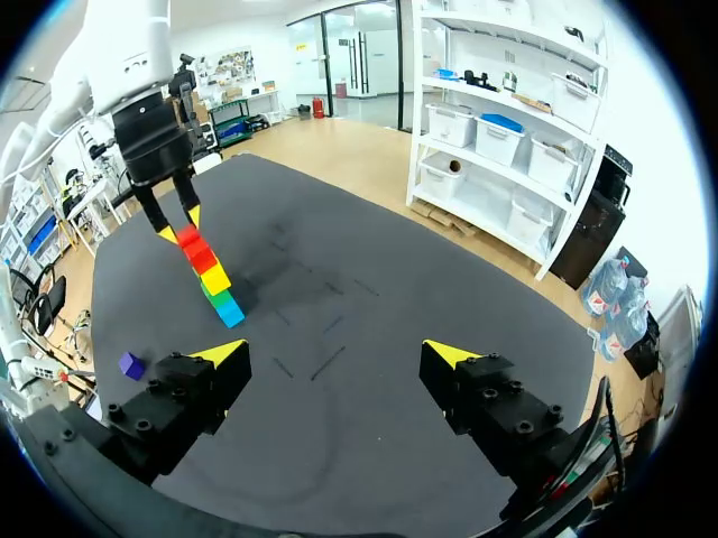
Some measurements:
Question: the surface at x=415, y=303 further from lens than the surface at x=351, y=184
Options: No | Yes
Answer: No

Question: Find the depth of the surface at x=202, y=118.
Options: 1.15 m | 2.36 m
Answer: 2.36 m

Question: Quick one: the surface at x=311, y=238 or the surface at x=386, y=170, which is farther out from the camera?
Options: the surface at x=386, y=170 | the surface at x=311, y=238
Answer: the surface at x=386, y=170

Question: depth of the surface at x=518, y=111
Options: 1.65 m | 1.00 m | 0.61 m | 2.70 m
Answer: 1.00 m

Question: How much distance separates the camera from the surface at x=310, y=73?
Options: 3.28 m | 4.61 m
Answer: 3.28 m

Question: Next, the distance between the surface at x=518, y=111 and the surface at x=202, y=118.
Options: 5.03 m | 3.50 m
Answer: 3.50 m

